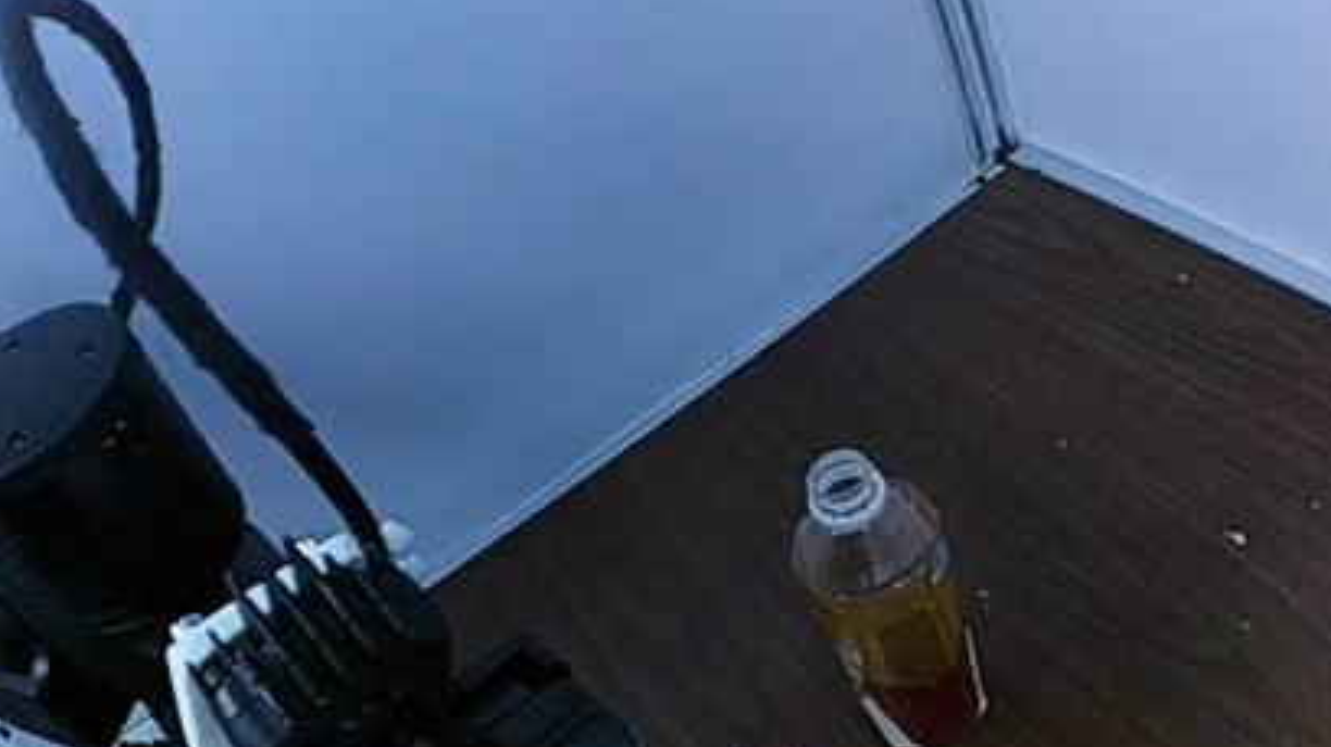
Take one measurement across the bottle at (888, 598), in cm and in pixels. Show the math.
Real size ≈ 5.7 cm
Endpoints: (826, 627), (951, 570)
Size in the image = sqrt((951 - 826)^2 + (627 - 570)^2) = 137 px
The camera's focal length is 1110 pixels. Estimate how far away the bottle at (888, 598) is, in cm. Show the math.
Depth = focal length * real size / size in the image = 1110 * 5.7 / 137 = 46.2 cm
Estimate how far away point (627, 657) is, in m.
0.627
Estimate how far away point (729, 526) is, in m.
0.674
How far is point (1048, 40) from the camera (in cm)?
75.9
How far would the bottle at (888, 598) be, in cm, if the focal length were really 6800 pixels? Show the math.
Depth = focal length * real size / size in the image = 6800 * 5.7 / 137 = 282.9 cm
